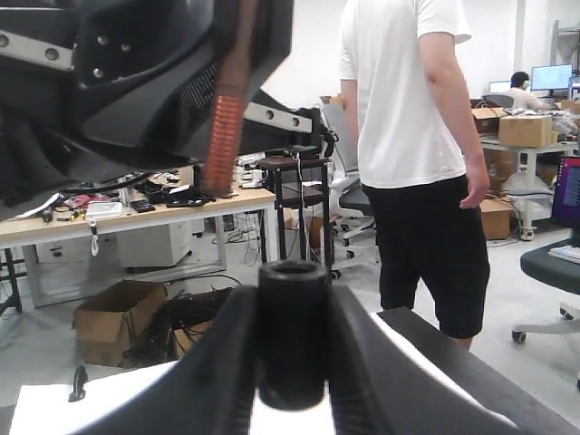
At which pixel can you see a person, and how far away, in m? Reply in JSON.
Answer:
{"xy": [409, 154], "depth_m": 1.218}

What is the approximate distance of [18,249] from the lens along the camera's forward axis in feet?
8.714

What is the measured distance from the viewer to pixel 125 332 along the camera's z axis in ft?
6.151

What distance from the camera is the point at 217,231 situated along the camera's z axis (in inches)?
114.14

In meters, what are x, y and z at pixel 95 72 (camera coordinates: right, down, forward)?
(-0.062, -0.039, 0.142)

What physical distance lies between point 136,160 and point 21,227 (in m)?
1.697

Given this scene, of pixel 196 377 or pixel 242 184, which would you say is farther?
pixel 242 184

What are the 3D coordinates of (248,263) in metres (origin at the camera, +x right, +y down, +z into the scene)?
(-0.282, 0.444, 2.948)

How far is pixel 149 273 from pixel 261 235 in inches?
45.01

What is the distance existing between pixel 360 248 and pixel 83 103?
292.9 centimetres

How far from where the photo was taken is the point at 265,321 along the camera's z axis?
0.107 m

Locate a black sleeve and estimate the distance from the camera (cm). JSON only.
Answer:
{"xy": [292, 341], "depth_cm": 10.5}

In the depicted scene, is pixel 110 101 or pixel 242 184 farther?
pixel 242 184

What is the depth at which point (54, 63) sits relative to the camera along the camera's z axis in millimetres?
146

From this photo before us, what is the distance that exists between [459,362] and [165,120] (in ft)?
2.260

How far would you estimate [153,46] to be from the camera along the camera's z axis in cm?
13.3

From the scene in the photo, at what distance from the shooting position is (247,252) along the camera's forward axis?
10.301 feet

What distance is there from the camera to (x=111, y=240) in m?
3.326

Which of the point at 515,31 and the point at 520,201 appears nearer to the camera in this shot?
the point at 520,201
